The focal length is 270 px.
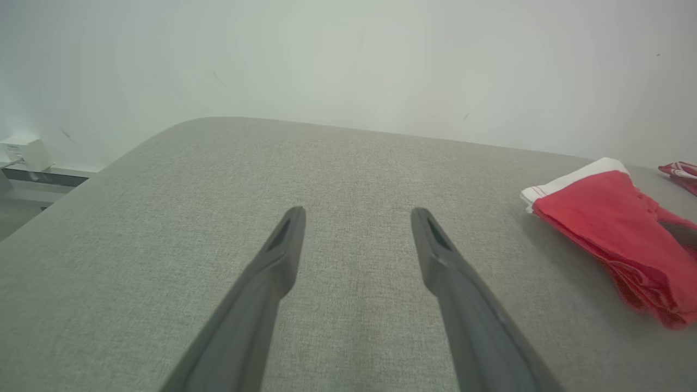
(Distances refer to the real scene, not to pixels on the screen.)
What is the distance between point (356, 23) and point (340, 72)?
99 millimetres

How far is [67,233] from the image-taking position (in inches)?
8.74

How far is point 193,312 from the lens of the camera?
0.582 ft

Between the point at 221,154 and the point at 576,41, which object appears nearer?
the point at 221,154

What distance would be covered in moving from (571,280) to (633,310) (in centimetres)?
5.2

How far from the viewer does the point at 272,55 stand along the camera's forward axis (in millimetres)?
564

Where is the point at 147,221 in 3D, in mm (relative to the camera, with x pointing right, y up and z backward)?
(-186, -14, -237)

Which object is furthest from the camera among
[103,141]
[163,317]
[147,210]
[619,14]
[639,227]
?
[103,141]

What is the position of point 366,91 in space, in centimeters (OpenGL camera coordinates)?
(3.8, 26.5, -60.2)

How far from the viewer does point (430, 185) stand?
309 mm

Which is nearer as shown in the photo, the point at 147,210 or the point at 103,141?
the point at 147,210

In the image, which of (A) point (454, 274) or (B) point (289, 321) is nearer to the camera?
(A) point (454, 274)

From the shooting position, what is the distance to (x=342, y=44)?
55.0 cm

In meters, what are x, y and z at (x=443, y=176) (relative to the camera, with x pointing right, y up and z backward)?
(0.118, 0.039, -0.331)

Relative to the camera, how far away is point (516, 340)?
0.06m

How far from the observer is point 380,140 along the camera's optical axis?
0.41 m

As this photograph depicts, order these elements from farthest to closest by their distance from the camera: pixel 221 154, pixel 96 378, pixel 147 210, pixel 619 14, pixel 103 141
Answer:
pixel 103 141
pixel 619 14
pixel 221 154
pixel 147 210
pixel 96 378

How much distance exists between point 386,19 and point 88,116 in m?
0.78

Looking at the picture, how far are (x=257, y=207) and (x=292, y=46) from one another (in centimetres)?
45.4

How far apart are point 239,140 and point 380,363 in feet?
1.11

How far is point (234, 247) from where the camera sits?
22.0 centimetres

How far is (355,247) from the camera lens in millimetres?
230

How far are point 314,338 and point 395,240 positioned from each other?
0.354 feet
